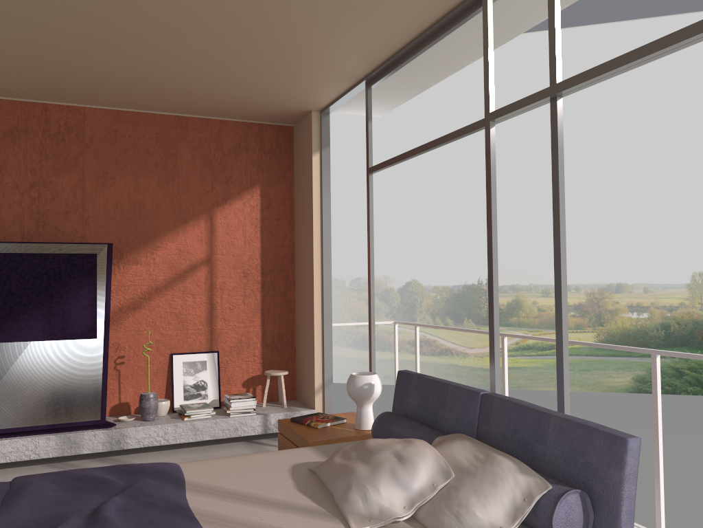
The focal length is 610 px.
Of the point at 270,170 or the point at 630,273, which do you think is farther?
the point at 630,273

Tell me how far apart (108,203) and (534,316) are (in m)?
18.2

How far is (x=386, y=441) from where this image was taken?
8.97 feet

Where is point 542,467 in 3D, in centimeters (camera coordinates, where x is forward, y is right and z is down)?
(237, 74, 79)

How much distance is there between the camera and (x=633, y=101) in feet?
68.1

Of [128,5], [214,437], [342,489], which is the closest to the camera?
[342,489]

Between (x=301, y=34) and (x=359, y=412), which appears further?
(x=301, y=34)

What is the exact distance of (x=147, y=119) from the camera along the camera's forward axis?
5.87 m

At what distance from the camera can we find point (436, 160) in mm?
22603

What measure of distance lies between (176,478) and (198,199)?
12.1ft

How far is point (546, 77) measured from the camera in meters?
21.6

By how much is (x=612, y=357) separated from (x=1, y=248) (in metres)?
19.9

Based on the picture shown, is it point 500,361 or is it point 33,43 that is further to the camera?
point 500,361

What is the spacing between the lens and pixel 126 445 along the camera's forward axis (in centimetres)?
515

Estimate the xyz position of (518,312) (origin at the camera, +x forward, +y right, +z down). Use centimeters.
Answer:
(2162, 594, 172)

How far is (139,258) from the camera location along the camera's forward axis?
5.80 meters

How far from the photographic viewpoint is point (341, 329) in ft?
77.0

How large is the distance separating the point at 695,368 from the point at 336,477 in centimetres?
2095

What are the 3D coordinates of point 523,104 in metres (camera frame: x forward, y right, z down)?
(3.17, 0.90, -0.83)

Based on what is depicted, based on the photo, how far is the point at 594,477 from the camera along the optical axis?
7.02ft

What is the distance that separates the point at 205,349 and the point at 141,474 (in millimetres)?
3236

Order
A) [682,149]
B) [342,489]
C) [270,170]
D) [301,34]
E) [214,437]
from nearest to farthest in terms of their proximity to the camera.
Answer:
1. [342,489]
2. [301,34]
3. [214,437]
4. [270,170]
5. [682,149]

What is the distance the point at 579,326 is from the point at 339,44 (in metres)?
18.9
